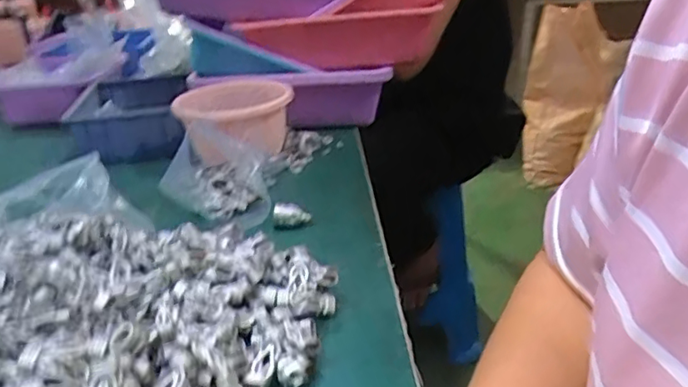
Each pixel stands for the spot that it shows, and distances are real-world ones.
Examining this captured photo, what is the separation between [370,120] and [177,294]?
0.498 metres

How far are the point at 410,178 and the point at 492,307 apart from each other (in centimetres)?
72.5

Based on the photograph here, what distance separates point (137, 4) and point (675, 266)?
3.860ft

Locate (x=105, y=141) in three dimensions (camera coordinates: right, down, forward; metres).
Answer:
(-0.319, -0.070, 0.766)

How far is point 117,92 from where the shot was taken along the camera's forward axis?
0.888 meters

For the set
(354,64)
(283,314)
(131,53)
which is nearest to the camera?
(283,314)

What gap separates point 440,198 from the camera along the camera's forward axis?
49.05 inches

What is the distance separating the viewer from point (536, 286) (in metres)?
0.359

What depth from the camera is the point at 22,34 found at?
119.6 cm

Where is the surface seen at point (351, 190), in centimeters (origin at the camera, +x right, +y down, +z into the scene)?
(0.8, -0.3, 64.1)

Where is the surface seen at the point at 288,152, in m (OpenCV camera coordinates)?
(-0.070, -0.052, 0.720)

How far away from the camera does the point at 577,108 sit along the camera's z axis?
2035mm

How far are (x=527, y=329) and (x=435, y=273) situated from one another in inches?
39.09

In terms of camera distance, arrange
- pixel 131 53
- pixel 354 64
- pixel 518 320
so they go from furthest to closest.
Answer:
pixel 131 53 > pixel 354 64 > pixel 518 320

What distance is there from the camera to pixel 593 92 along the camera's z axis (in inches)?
78.71

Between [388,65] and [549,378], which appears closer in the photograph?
[549,378]

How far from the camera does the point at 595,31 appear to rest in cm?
198.5

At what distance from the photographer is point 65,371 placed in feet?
1.017

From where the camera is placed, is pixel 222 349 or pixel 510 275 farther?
pixel 510 275

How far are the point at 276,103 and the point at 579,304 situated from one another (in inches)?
17.44

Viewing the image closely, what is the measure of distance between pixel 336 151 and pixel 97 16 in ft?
2.599

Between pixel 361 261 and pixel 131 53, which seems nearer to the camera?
pixel 361 261

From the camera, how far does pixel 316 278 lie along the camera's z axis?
446mm
